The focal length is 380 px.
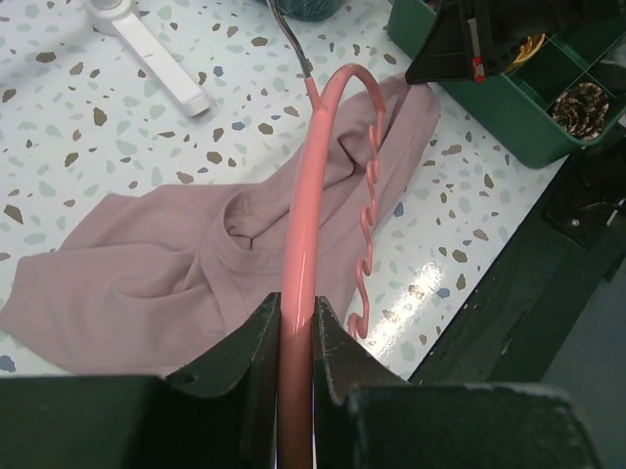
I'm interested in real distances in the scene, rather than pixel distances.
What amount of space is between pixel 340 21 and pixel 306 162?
0.461 meters

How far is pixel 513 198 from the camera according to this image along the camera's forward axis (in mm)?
477

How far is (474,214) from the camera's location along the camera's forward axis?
463 mm

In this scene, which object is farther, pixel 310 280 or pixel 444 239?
pixel 444 239

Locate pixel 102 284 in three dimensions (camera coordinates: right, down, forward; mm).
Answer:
(-206, 45, 359)

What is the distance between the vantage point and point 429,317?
0.419 metres

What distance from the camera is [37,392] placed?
3.2 cm

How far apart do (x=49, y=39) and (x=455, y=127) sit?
0.510m

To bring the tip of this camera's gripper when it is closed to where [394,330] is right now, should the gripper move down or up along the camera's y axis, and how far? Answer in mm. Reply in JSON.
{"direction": "down", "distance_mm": 76}

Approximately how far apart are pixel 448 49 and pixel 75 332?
0.426m

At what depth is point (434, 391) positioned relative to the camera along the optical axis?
3.3 centimetres

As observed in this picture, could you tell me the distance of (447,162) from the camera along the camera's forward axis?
479mm

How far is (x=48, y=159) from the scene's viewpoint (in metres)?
0.408

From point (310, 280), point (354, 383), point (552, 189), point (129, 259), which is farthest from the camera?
point (552, 189)

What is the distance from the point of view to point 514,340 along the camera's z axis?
419 millimetres

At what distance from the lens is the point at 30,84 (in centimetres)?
43.0

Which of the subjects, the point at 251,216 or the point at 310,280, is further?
the point at 251,216

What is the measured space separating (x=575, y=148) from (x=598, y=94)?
0.306 feet

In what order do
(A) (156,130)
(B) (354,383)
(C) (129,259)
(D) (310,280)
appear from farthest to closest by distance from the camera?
1. (A) (156,130)
2. (C) (129,259)
3. (D) (310,280)
4. (B) (354,383)

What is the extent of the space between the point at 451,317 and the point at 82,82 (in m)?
0.501

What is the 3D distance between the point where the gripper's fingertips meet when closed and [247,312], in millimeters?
238

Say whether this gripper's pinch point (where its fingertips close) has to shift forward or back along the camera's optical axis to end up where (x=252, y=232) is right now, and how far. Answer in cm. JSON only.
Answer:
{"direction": "forward", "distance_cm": 23.6}

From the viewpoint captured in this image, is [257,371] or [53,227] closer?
[257,371]

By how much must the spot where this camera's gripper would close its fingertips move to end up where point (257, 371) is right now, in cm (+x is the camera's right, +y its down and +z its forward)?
(-0.4, 0.3, -7.1)

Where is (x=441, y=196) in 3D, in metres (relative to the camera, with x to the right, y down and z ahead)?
(0.149, -0.050, 0.464)

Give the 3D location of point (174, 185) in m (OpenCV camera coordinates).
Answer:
(-0.153, -0.056, 0.403)

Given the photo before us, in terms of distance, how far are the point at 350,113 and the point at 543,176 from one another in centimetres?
27.6
